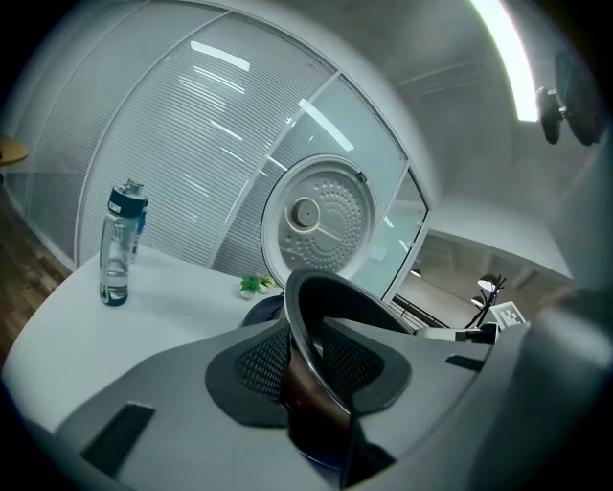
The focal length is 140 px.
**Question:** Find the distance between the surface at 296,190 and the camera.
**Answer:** 21.1 centimetres.

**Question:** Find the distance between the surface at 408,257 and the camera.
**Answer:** 176.1 centimetres.

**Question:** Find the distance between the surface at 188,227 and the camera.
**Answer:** 70.1 centimetres.

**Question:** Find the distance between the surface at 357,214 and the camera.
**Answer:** 30.0 centimetres.

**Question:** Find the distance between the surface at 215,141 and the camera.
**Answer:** 62.7 centimetres.

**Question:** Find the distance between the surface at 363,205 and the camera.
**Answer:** 30.3 centimetres.

